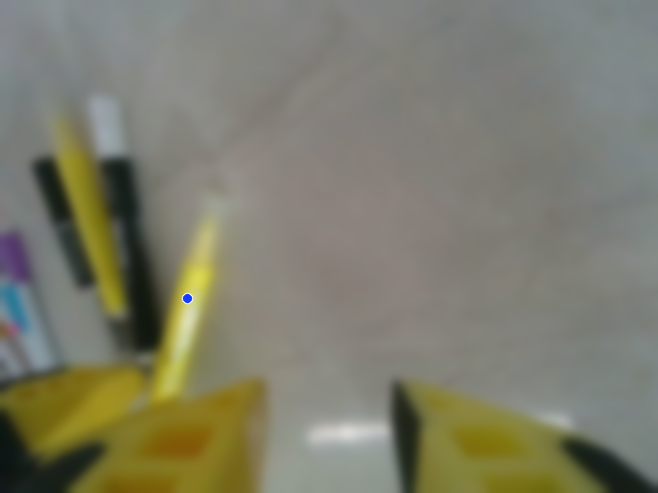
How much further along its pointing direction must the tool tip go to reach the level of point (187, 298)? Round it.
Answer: 10 cm
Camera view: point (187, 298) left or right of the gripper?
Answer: left
